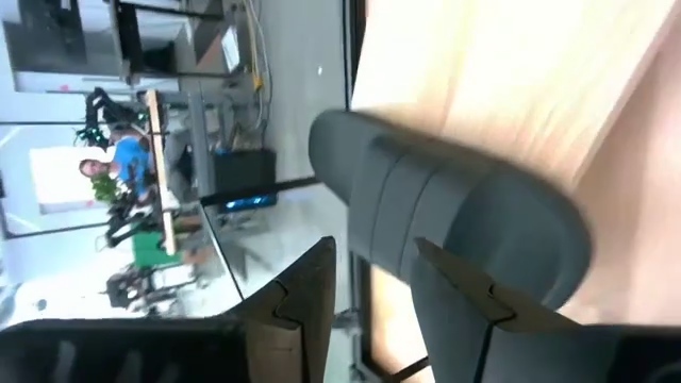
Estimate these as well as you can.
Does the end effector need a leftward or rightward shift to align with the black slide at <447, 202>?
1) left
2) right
2
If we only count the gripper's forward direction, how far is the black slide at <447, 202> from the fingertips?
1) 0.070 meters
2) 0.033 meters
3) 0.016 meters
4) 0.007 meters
1
